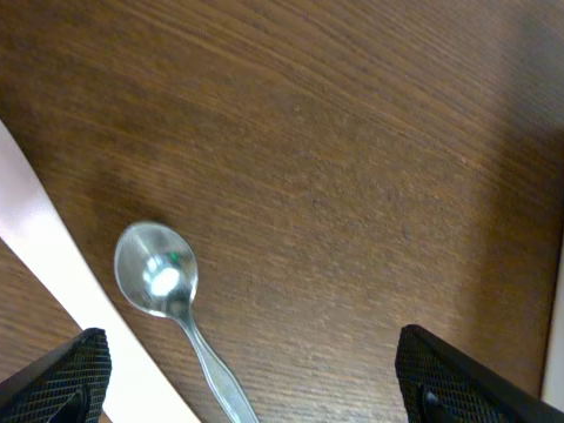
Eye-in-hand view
Up or down from the gripper's aim in the wrist cam: how far to the pale pink flat plastic utensil @ <8, 212>?
18 mm up.
Is the pale pink flat plastic utensil @ <8, 212> located at the right of the gripper, in this picture?
[A] No [B] Yes
A
Forward gap along the tool axis between gripper tips and the pale pink flat plastic utensil @ <8, 212>?
[A] 82 mm [B] 40 mm
B
how much distance between gripper fingers and the loose shiny metal spoon @ <158, 273>
[A] 87 mm [B] 234 mm [C] 53 mm [D] 143 mm
C
